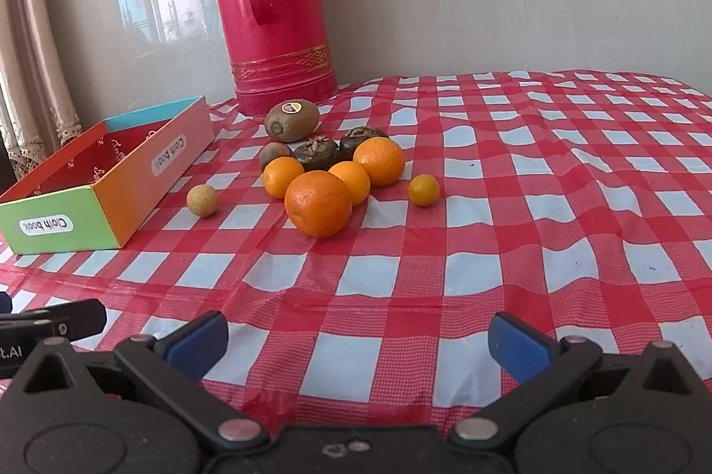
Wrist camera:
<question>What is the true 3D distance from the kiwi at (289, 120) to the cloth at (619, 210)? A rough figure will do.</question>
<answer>0.31 m</answer>
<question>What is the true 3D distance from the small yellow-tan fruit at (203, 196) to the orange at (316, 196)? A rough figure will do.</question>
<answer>0.11 m</answer>
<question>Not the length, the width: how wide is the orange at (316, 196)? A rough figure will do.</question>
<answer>0.04 m</answer>
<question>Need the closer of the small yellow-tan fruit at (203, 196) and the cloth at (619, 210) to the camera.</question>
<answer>the cloth</answer>
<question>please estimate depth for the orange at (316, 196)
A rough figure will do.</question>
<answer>0.23 m</answer>
